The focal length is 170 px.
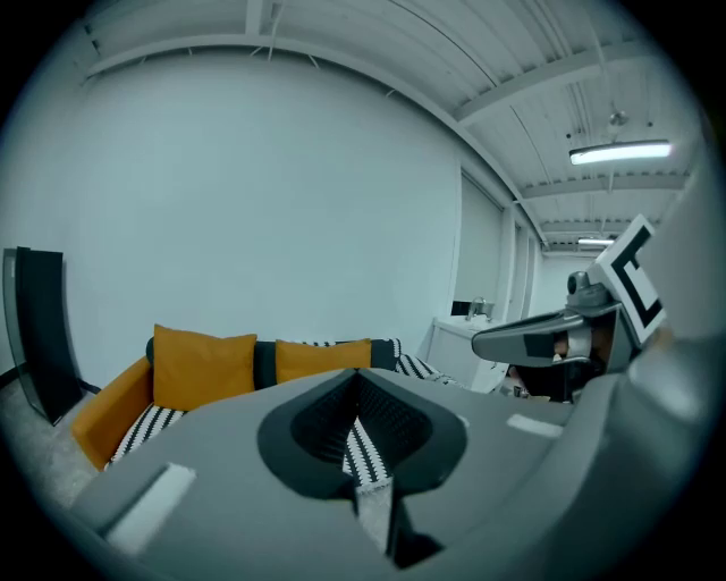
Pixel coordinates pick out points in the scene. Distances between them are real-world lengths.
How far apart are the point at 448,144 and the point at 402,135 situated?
0.640 metres

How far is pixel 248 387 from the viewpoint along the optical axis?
618 mm

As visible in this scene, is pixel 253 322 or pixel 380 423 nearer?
pixel 380 423

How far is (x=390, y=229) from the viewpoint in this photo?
1.086 meters

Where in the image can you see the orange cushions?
[204, 365]

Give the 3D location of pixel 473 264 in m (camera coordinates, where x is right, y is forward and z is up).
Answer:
(1.308, 1.771, 0.294)

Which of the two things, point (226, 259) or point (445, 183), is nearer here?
point (226, 259)

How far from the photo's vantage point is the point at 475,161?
1.491 m

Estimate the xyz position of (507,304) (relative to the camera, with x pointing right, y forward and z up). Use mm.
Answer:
(2221, 2127, -220)

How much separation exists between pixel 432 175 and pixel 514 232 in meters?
1.937

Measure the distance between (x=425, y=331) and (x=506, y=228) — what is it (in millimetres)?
2250

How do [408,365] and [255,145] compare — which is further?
[408,365]

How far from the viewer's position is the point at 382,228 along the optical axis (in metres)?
1.060

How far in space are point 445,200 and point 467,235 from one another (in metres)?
0.620

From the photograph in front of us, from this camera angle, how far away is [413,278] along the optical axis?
47.83 inches

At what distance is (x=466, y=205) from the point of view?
5.365 feet

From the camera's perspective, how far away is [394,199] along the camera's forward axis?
1.071m

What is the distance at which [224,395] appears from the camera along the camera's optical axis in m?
0.548
